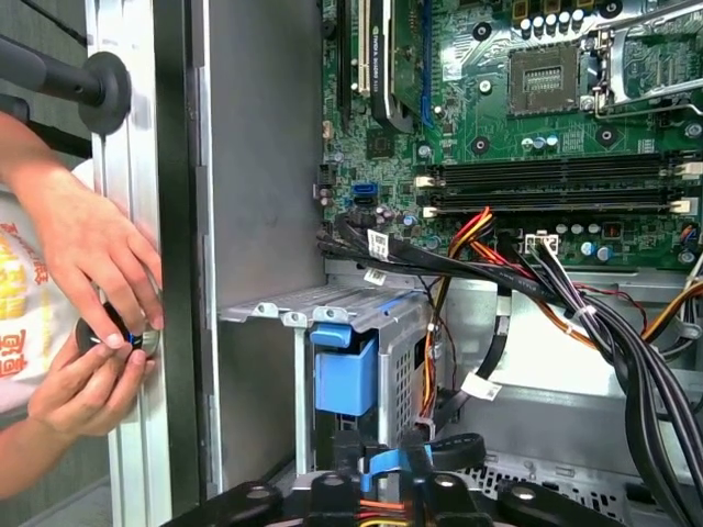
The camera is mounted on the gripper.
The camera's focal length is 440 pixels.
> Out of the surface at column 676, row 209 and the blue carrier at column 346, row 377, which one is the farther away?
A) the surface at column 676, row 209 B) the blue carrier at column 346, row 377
A) the surface at column 676, row 209
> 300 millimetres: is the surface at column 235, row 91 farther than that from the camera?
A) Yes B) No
B) No
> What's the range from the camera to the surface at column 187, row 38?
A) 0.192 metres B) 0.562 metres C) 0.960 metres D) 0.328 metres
A) 0.192 metres
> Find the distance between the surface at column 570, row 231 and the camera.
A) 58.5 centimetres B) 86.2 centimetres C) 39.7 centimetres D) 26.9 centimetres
D) 26.9 centimetres
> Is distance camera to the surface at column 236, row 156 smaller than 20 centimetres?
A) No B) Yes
A) No
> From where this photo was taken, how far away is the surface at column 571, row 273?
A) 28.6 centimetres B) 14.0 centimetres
A) 28.6 centimetres
